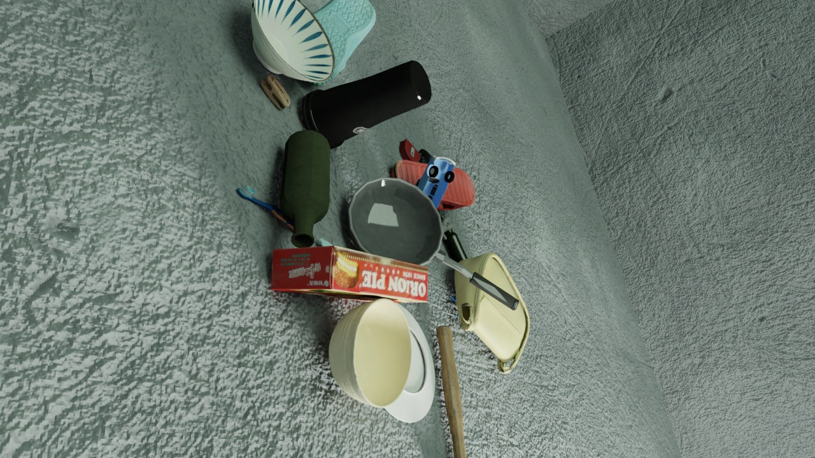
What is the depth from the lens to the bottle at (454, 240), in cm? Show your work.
Edge pixels: (440, 211), (463, 260)
True size across the view ~ 11.9 cm
Apparent size = sqrt((463 - 440)**2 + (260 - 211)**2) = 54 px
Focal length ~ 580 px
Distance = focal length * true size / apparent size = 580 * 11.9 / 54 = 127.8 cm
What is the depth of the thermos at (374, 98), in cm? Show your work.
Edge pixels: (306, 128), (425, 70)
True size across the view ~ 22.5 cm
Apparent size = sqrt((425 - 306)**2 + (128 - 70)**2) = 132 px
Distance = focal length * true size / apparent size = 580 * 22.5 / 132 = 98.9 cm
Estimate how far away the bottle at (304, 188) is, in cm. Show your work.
Edge pixels: (305, 129), (303, 247)
True size across the view ~ 17.4 cm
Apparent size = sqrt((305 - 303)**2 + (247 - 129)**2) = 118 px
Distance = focal length * true size / apparent size = 580 * 17.4 / 118 = 85.5 cm
